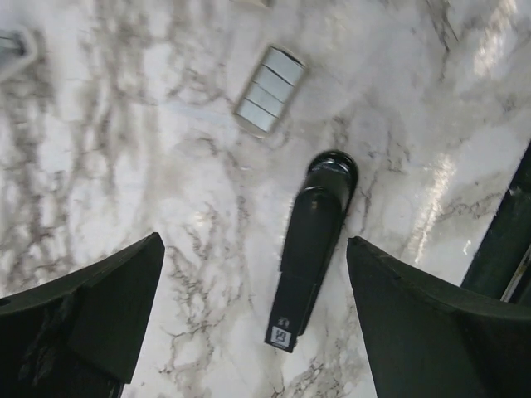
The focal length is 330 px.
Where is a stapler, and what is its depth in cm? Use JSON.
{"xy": [311, 249], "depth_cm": 18.4}
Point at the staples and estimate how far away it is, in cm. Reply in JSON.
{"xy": [266, 89], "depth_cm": 22.1}
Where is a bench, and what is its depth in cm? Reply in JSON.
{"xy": [124, 166], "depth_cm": 28.2}
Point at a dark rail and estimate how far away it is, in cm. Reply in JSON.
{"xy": [506, 249], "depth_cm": 21.3}
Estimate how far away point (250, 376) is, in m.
0.30
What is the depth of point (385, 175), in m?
0.22
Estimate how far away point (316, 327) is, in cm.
26.9
